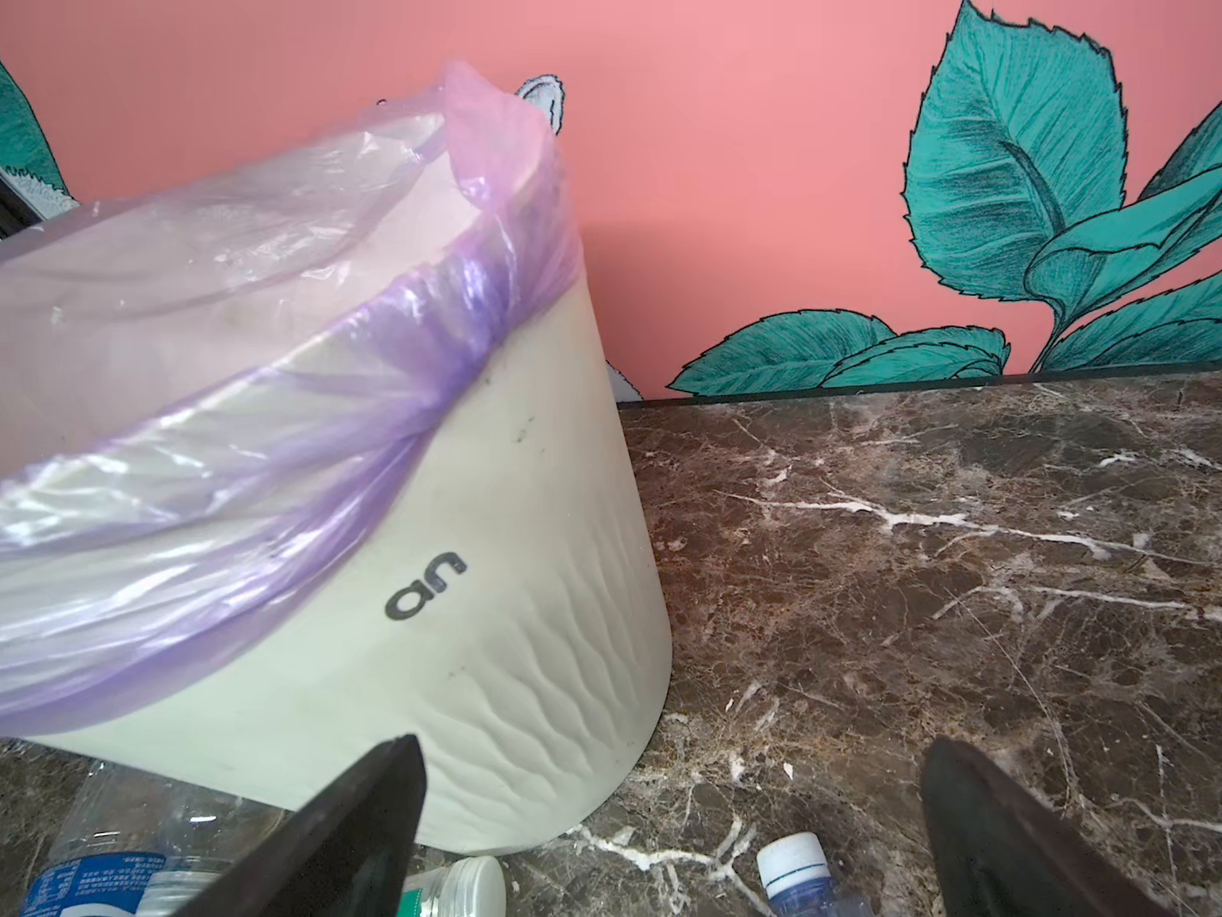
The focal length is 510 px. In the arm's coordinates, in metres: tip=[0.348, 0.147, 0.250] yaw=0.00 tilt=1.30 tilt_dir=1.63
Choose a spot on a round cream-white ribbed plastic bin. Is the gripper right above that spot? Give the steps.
Round cream-white ribbed plastic bin: at (518, 666)
Going straight down, the gripper lands: below the image
Gap right in the image: about -0.067 m
Gap up in the image: about 0.060 m
Image right, in the arm's axes = (cos(yaw), sin(yaw)) = (cos(0.00), sin(0.00)) = (1.000, 0.000)
Image up, in the arm's axes = (-sin(yaw), cos(yaw)) = (0.000, 1.000)
Move = gap right * image right + gap up * image up = -0.067 * (1.000, 0.000) + 0.060 * (0.000, 1.000) = (-0.067, 0.060) m
Goal = tip + move = (0.348, 0.147) + (-0.067, 0.060) = (0.281, 0.207) m
Length of the move = sqrt((-0.067)^2 + 0.060^2) = 0.090 m
Lined up (within 0.02 m)? 0.090 >= 0.02, so no
